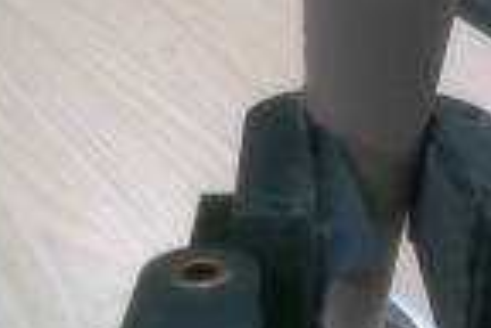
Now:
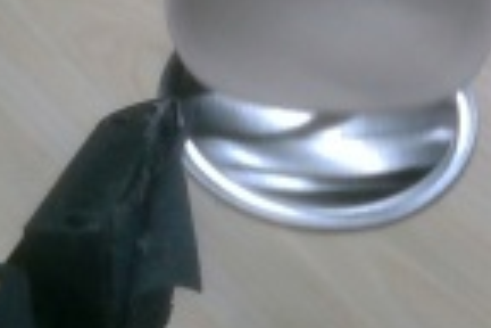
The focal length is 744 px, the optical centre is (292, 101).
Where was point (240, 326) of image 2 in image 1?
out of view
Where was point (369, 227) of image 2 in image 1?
out of view
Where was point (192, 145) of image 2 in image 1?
out of view
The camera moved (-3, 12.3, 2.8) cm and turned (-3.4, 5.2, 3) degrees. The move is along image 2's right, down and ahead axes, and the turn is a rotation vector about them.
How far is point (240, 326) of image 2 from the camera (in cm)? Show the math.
Same point in image 1: out of view, so can't triangulate
Depth ≈ 27.1 cm
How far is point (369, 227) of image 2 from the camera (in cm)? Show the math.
Same point in image 1: out of view, so can't triangulate
Depth ≈ 30.4 cm
